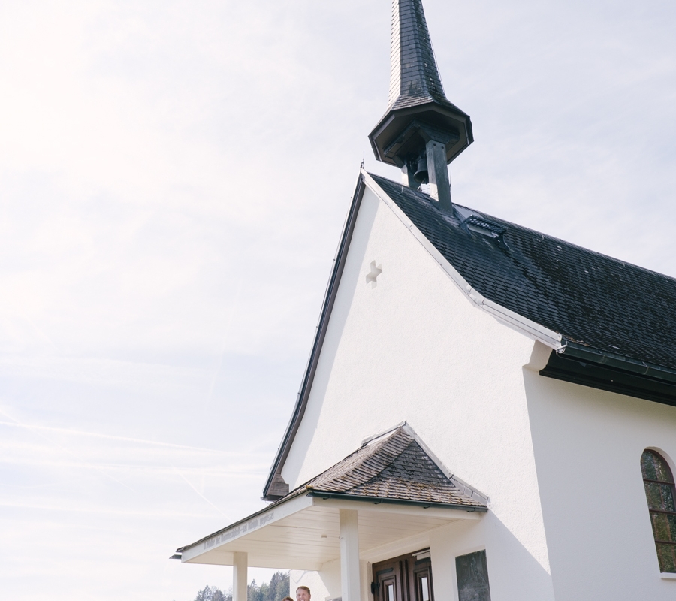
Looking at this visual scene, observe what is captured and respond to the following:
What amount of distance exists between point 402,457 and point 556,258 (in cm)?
564

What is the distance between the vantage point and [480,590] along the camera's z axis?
8391mm

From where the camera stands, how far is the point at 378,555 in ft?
34.0

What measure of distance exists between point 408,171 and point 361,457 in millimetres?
7964

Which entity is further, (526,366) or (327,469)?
(327,469)

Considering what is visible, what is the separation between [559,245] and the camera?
14.3 meters

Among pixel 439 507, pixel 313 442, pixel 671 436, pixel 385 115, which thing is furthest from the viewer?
pixel 385 115

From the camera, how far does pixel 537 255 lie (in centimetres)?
1276

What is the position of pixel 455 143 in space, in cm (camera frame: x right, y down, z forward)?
(258, -345, 1573)

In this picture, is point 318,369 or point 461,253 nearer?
point 461,253

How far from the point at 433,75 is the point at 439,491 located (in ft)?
34.9

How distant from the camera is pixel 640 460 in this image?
921 centimetres

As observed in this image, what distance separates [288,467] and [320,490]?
5964 mm

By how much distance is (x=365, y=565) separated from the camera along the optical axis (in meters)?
10.7

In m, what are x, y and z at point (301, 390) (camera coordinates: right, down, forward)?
(-0.67, 1.65, 13.19)

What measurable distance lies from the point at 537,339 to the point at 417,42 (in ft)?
35.3

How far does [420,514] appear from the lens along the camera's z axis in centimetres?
816

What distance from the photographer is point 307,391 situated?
13203mm

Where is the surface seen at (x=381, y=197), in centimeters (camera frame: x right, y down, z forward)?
(73, -175, 1217)

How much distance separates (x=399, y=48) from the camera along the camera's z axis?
16922mm

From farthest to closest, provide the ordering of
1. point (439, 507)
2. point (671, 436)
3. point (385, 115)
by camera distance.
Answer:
point (385, 115) > point (671, 436) > point (439, 507)

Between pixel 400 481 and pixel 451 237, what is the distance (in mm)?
4453
